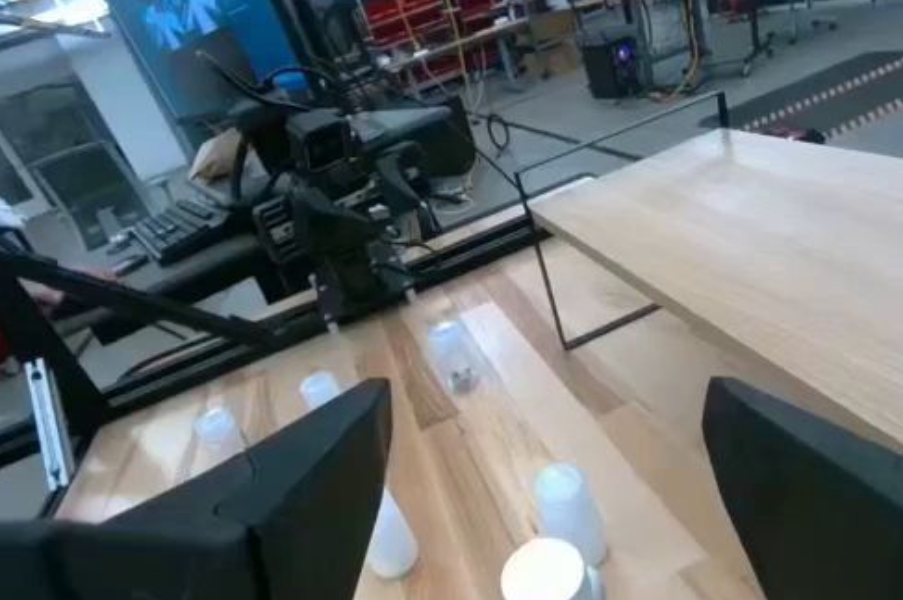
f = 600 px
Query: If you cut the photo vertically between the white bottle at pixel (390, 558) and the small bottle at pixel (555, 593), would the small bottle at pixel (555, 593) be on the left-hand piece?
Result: no
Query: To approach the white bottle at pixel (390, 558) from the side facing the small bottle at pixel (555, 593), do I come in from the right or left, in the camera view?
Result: right
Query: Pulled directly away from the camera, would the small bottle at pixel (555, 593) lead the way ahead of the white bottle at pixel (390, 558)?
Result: no
